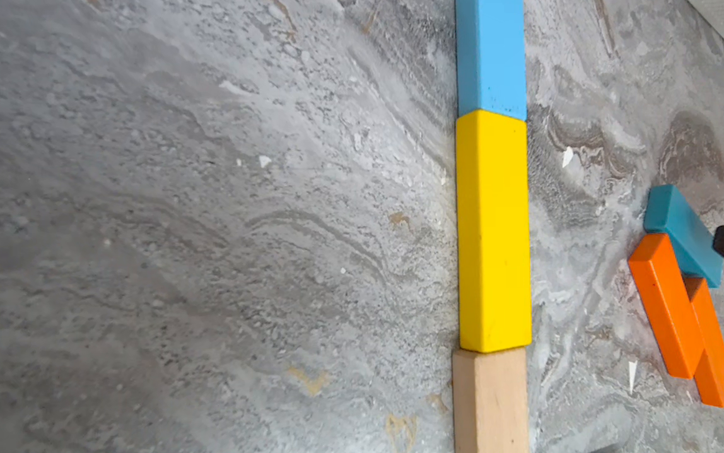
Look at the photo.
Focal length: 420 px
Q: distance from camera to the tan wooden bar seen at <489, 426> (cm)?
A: 15 cm
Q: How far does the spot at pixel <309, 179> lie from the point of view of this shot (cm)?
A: 15 cm
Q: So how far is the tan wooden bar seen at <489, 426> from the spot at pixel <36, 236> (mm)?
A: 147 mm
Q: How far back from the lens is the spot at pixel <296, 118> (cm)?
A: 14 cm
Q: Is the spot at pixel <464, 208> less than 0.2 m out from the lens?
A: Yes
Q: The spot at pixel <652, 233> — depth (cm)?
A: 24 cm
